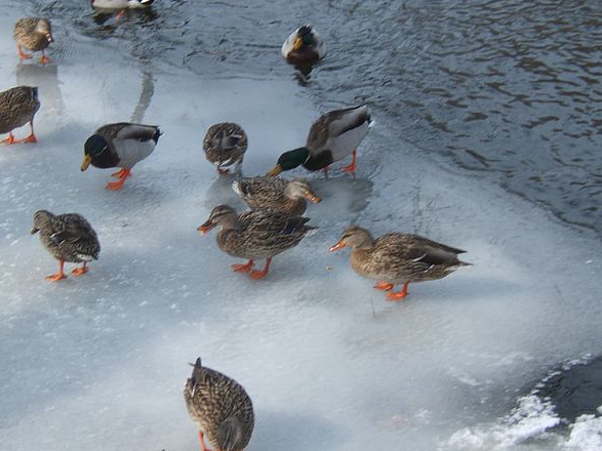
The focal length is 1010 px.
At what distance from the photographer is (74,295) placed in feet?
19.1

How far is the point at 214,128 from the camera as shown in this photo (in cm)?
701

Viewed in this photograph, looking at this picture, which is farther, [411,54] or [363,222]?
[411,54]

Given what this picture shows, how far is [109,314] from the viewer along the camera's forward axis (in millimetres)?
5652

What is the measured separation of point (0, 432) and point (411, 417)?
1.98 m

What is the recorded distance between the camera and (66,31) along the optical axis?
31.0 feet

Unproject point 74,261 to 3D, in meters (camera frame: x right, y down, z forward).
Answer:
(-1.34, 0.22, 5.91)

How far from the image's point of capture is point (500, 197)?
266 inches

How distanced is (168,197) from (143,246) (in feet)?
2.22

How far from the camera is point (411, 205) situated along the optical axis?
21.7ft

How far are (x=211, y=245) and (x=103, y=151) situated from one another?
1109mm

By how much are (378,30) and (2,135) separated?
137 inches

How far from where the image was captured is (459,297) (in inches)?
227

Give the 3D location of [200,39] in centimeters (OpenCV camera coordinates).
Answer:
(-91, -169, 914)

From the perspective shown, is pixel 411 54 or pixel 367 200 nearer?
pixel 367 200

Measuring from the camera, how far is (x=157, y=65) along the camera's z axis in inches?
344

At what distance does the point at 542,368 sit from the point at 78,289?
2655 mm

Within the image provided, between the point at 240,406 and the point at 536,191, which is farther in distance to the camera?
the point at 536,191

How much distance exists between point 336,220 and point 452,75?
2341 millimetres

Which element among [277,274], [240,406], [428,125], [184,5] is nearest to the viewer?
[240,406]

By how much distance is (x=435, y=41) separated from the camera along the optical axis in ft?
28.9

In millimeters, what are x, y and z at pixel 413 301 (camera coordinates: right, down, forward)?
(641, 435, 5767)

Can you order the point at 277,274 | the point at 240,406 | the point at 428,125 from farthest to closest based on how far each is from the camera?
the point at 428,125 → the point at 277,274 → the point at 240,406
